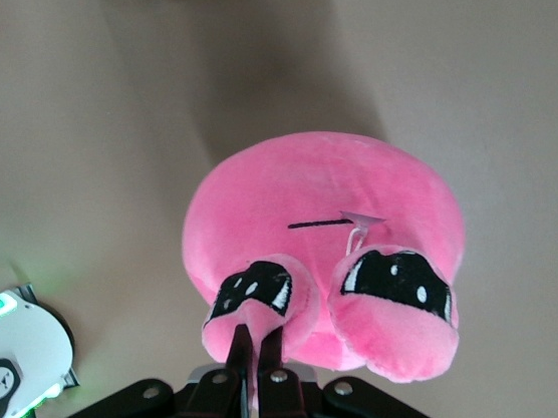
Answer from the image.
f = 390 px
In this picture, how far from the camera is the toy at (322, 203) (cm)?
Approximately 20.9 cm
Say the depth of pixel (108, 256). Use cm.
Approximately 55.9 cm
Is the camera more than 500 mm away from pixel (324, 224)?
No
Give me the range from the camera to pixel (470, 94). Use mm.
Approximately 412 mm
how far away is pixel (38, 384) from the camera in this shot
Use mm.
Approximately 562 mm
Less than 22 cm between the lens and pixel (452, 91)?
No
